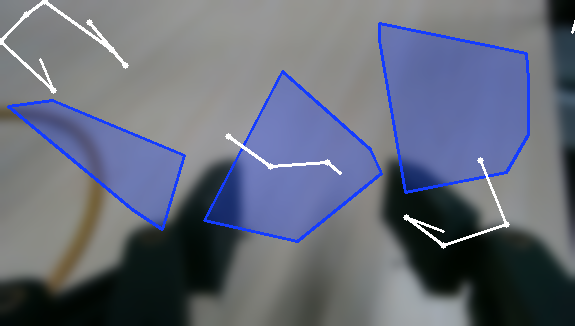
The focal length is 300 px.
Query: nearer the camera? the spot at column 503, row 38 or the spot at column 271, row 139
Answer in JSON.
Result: {"value": "spot at column 271, row 139"}
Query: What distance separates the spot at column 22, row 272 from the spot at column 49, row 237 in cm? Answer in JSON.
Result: {"value_cm": 1.8}
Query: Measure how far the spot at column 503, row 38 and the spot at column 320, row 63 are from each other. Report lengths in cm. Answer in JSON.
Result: {"value_cm": 16.0}
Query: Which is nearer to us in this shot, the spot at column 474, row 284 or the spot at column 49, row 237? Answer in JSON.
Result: {"value": "spot at column 474, row 284"}
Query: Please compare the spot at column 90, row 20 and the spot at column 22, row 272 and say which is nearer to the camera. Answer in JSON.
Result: {"value": "spot at column 22, row 272"}
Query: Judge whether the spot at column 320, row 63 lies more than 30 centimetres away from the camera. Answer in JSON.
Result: {"value": false}
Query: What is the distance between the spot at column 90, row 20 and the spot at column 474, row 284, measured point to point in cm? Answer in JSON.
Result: {"value_cm": 33.1}
